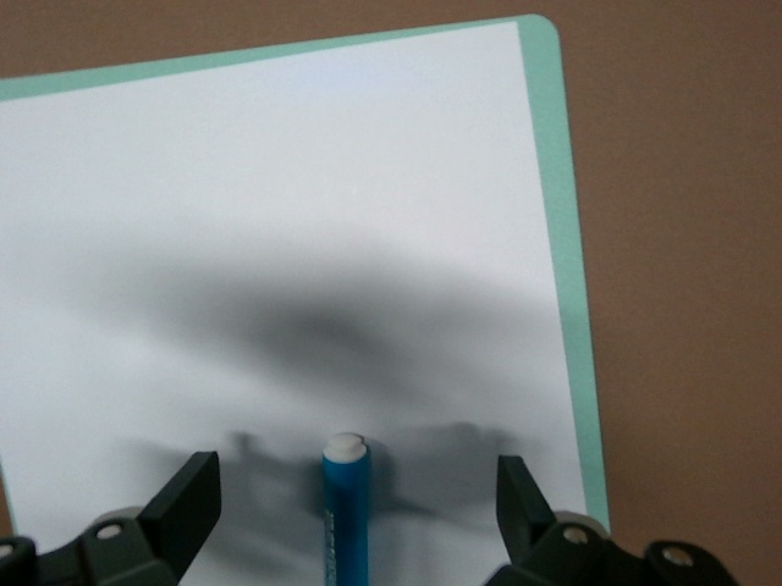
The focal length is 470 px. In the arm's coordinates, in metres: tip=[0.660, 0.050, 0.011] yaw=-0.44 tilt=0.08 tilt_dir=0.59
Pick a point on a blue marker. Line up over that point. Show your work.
Blue marker: pixel (346, 513)
Going straight down, the gripper lands at: (363, 461)
Gap right in the picture ≈ -0.006 m
Gap up in the picture ≈ -0.017 m
Picture right, in the arm's axes = (cos(yaw), sin(yaw)) = (cos(-0.44), sin(-0.44)) = (0.905, -0.426)
Picture up, in the arm's axes = (-sin(yaw), cos(yaw)) = (0.426, 0.905)
Move = gap right × picture right + gap up × picture up = -0.006 × (0.905, -0.426) + (-0.017) × (0.426, 0.905) = (-0.013, -0.013) m
New position = tip + move = (0.660, 0.050) + (-0.013, -0.013) = (0.647, 0.037) m
Length of the move = √((-0.013)² + (-0.013)²) = 0.018 m
Lined up already (within 0.02 m)? 0.018 < 0.02, so yes
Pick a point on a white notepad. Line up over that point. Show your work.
White notepad: pixel (304, 244)
Going straight down, the gripper lands at: (363, 461)
Gap right in the picture ≈ -0.020 m
Gap up in the picture ≈ 0.078 m
Picture right, in the arm's axes = (cos(yaw), sin(yaw)) = (cos(-0.44), sin(-0.44)) = (0.905, -0.426)
Picture up, in the arm's axes = (-sin(yaw), cos(yaw)) = (0.426, 0.905)
Move = gap right × picture right + gap up × picture up = -0.020 × (0.905, -0.426) + 0.078 × (0.426, 0.905) = (0.015, 0.079) m
New position = tip + move = (0.660, 0.050) + (0.015, 0.079) = (0.675, 0.129) m
Length of the move = √(0.015² + 0.079²) = 0.080 m
Lined up already (within 0.02 m)? 0.080 ≥ 0.02, so no
